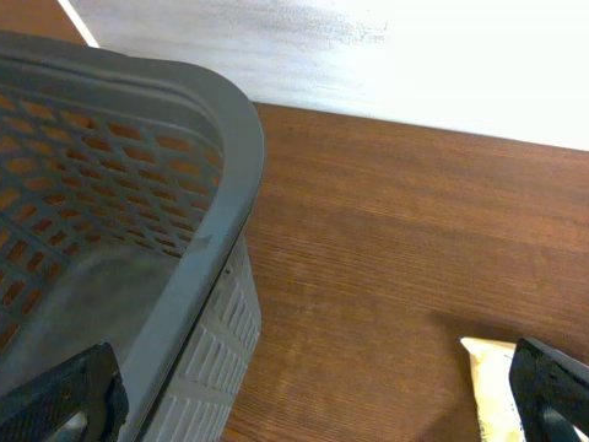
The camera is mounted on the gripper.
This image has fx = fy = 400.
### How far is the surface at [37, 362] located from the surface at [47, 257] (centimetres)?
roughly 10.4 cm

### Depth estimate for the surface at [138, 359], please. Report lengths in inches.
roughly 5.5 in

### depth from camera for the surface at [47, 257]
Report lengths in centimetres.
roughly 41.4 cm

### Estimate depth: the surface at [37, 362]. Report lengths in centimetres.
roughly 40.4 cm

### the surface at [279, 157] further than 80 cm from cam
nope

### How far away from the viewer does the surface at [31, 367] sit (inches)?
roughly 15.8 in

